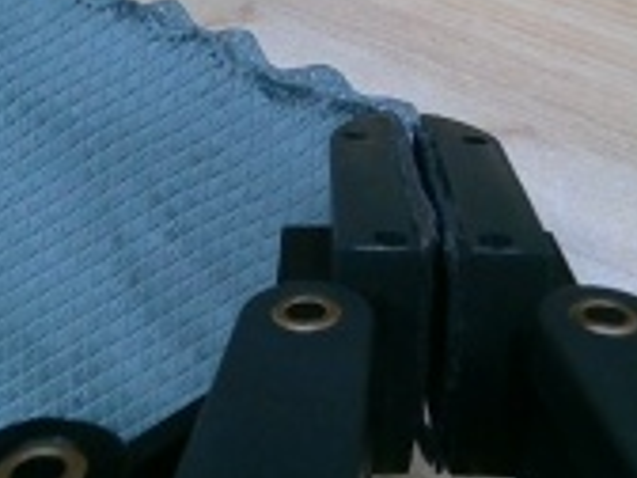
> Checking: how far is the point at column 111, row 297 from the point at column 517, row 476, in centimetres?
~6.6 cm.
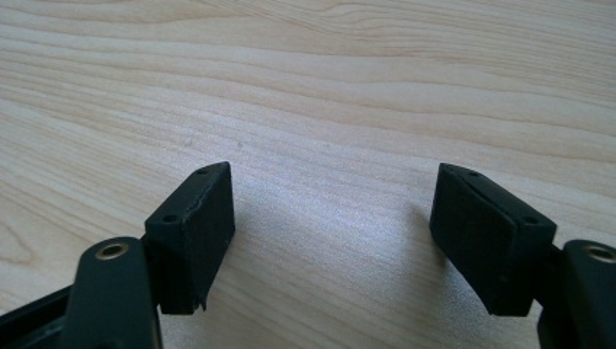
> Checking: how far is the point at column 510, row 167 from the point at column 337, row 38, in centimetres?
~9.4 cm.
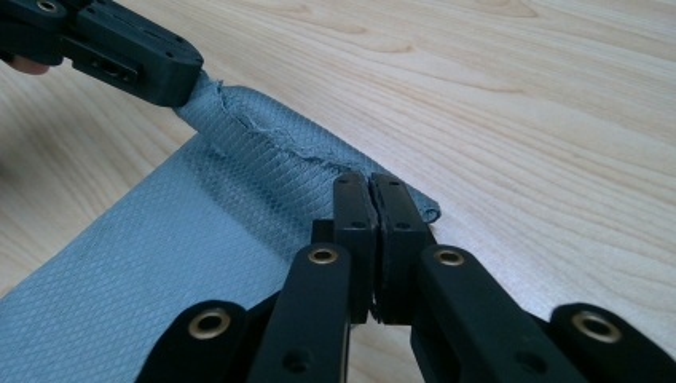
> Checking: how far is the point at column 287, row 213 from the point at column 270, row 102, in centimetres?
~5.5 cm.
